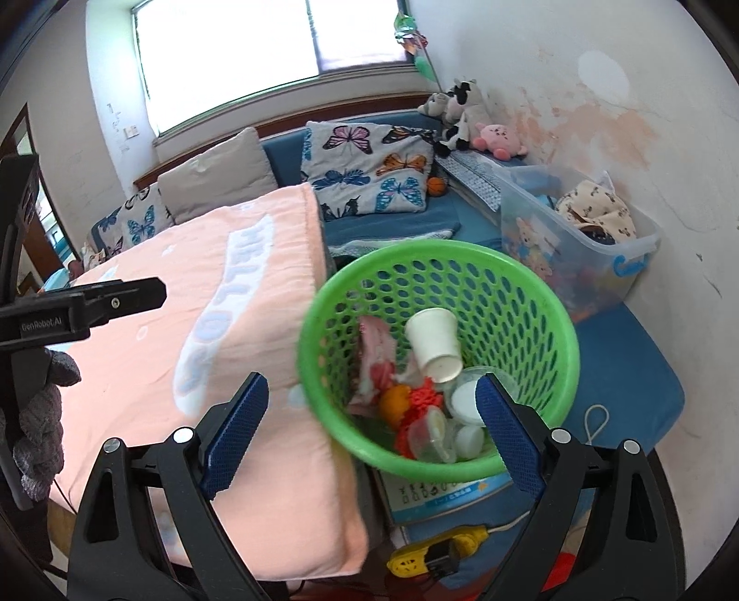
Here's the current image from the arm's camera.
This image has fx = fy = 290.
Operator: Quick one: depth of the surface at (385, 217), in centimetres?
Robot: About 106.0 centimetres.
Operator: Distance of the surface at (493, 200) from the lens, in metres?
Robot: The surface at (493, 200) sits about 0.837 metres away.
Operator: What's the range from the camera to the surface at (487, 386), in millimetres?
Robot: 100 millimetres or so.
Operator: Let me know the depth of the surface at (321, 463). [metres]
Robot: 0.179 metres.
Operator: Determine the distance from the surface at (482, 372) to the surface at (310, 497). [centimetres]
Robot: Estimated: 27.8 centimetres.
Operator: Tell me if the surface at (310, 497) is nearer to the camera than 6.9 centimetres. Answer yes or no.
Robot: no
